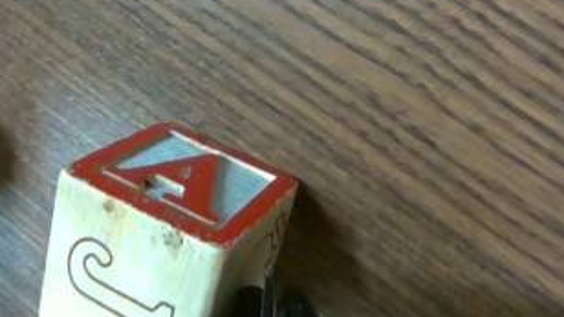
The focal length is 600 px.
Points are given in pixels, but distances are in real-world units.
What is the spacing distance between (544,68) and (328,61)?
34 millimetres

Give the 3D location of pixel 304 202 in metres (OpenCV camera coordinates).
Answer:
(0.004, 0.008, 0.111)

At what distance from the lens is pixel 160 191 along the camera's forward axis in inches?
3.67

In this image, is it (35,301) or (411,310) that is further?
(35,301)

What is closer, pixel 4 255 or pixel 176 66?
pixel 176 66

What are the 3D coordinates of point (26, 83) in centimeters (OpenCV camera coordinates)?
(-5.5, -1.6, 12.7)

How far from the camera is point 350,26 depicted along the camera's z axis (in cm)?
9.7

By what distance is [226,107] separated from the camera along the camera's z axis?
0.363ft

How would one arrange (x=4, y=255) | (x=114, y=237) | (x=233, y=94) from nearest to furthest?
(x=114, y=237), (x=233, y=94), (x=4, y=255)

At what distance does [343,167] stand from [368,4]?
1.13 inches

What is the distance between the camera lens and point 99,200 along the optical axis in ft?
0.292

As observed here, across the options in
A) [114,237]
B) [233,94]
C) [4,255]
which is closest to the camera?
[114,237]

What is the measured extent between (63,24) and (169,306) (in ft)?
0.208

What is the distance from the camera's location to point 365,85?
3.93 inches

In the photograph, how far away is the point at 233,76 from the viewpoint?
0.355 feet

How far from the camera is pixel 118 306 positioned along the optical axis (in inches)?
3.63

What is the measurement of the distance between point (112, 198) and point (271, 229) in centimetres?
2.8

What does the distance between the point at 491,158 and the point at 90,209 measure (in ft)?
0.207

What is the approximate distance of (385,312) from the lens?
112 millimetres

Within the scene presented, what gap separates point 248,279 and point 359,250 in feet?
0.073

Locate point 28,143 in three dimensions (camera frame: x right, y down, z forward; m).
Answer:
(-0.057, -0.003, 0.132)

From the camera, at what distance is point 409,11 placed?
93 millimetres
